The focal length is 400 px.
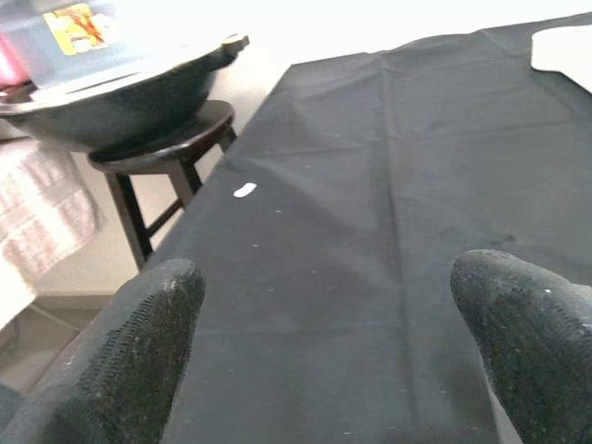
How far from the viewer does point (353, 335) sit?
0.753 feet

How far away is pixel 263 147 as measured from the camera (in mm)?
481

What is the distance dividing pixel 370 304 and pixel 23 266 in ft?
2.077

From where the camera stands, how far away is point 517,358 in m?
0.075

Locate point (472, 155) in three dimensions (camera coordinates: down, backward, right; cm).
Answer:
(-6.1, -35.9, 16.2)

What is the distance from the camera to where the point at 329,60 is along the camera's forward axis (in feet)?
2.473

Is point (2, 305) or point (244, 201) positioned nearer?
point (244, 201)

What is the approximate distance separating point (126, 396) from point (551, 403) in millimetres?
71

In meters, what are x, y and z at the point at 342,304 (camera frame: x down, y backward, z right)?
(0.052, -0.250, 0.029)

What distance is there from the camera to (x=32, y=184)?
66.0 centimetres

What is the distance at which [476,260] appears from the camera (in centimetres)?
9.3

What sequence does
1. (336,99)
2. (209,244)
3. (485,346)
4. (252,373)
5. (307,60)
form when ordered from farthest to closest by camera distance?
(307,60) → (336,99) → (209,244) → (252,373) → (485,346)

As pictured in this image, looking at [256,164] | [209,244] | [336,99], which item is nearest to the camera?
[209,244]

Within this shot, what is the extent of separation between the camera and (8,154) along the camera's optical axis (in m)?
0.651

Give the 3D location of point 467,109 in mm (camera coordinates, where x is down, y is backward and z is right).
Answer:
(-128, -443, 194)

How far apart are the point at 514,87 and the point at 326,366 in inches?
16.68

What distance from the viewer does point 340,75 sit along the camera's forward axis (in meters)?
0.670

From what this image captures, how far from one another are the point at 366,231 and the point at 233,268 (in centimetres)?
10.5

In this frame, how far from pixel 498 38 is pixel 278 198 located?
1.730ft

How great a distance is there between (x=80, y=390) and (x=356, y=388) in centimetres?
16.9

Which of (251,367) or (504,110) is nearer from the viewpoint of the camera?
(251,367)

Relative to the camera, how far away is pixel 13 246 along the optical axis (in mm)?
630

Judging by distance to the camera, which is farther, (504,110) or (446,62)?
(446,62)
